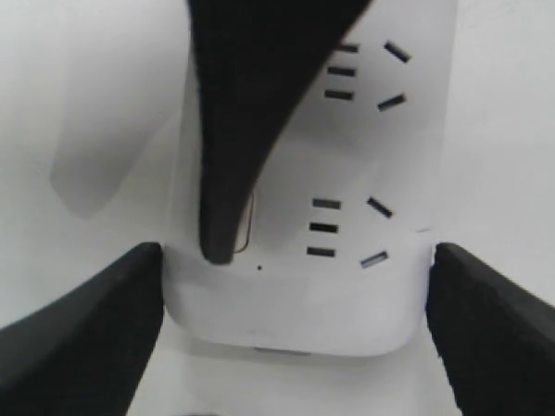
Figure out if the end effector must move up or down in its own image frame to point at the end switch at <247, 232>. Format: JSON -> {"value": "up"}
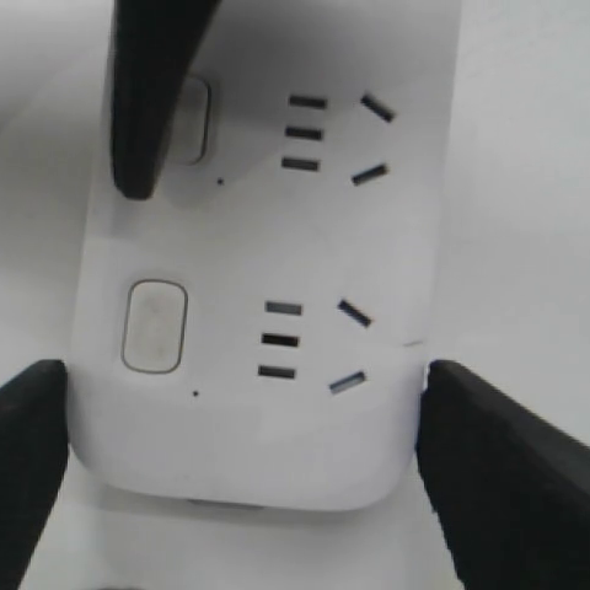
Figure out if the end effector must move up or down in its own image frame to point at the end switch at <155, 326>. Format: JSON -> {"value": "up"}
